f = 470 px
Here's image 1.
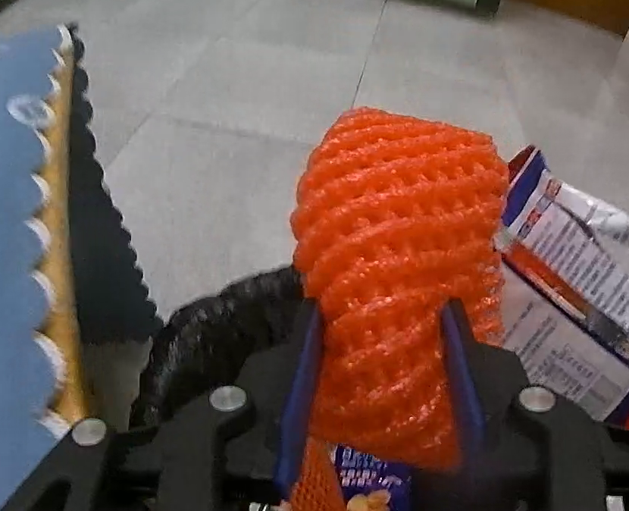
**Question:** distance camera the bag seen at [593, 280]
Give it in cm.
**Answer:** roughly 15.8 centimeters

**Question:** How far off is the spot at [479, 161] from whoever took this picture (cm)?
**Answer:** roughly 12.7 centimeters

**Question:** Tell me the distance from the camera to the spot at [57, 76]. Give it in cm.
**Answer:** roughly 28.6 centimeters

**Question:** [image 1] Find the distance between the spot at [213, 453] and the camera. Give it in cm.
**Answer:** roughly 6.9 centimeters

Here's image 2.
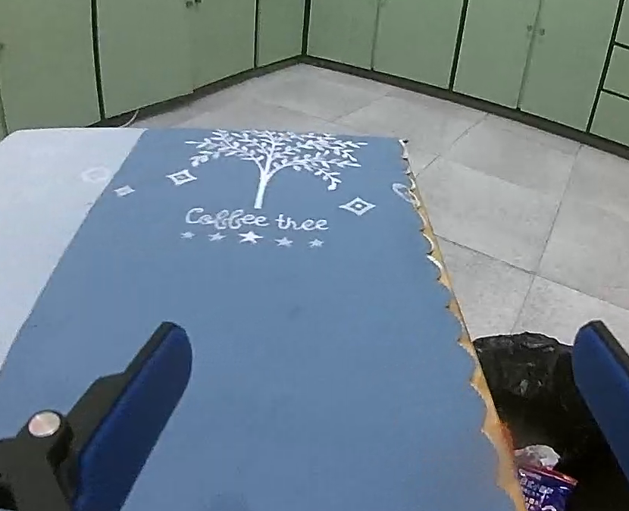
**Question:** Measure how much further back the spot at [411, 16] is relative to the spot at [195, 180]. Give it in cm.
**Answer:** roughly 164.6 centimeters

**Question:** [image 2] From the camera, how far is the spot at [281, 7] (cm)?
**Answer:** roughly 227.1 centimeters

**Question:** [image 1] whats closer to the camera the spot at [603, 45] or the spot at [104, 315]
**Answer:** the spot at [104, 315]

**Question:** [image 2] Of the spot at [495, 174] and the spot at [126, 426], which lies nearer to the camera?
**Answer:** the spot at [126, 426]

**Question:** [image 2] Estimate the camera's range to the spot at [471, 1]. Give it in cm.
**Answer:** roughly 189.5 centimeters

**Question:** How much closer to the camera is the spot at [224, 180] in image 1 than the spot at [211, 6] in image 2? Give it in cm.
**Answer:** 91.7 centimeters

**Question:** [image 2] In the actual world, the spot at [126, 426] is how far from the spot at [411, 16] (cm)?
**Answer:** roughly 244.2 centimeters

